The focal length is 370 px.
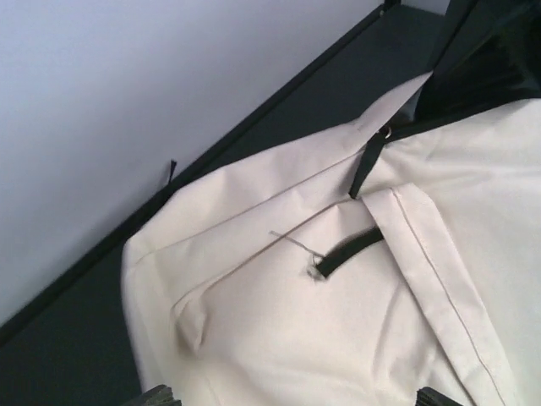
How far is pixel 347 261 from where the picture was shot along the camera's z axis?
0.24 m

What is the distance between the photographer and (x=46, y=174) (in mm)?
411

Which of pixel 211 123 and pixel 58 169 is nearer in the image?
pixel 58 169

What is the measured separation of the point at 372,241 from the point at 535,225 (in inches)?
4.33

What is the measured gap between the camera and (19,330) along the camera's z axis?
0.45 metres

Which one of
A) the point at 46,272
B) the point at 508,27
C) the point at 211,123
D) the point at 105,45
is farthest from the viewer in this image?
the point at 211,123

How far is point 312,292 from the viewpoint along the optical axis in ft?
0.77

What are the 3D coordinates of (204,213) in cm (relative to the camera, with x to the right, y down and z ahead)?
(-4.4, 0.7, 25.3)

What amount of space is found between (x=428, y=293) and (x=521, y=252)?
7.0 cm

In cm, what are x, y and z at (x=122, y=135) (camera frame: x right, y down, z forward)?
(-17.8, -8.1, 45.8)

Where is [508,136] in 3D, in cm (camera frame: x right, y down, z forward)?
(16.2, -4.5, 23.9)

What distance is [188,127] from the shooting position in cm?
53.0

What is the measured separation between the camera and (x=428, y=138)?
0.24 metres

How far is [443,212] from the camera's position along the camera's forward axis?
0.25 metres

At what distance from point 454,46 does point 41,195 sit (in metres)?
0.42

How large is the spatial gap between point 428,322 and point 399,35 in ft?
2.08

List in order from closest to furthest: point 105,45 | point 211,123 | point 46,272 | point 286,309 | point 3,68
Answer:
point 286,309, point 3,68, point 105,45, point 46,272, point 211,123

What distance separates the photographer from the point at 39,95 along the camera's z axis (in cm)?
36.8

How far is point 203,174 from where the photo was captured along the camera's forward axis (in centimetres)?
54.7

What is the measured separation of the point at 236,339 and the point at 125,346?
0.25 meters

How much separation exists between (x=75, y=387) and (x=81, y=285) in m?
0.12

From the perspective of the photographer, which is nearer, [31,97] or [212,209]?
[212,209]

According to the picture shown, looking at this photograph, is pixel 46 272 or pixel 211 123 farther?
pixel 211 123
